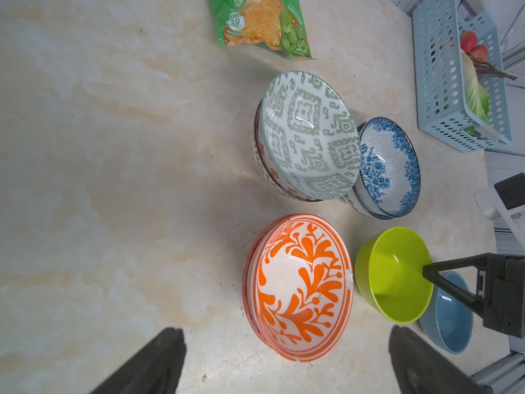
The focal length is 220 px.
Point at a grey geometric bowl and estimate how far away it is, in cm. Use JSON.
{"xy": [308, 133], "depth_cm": 25.4}
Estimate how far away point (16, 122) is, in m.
0.164
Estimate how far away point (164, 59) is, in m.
0.222
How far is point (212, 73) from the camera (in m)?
0.244
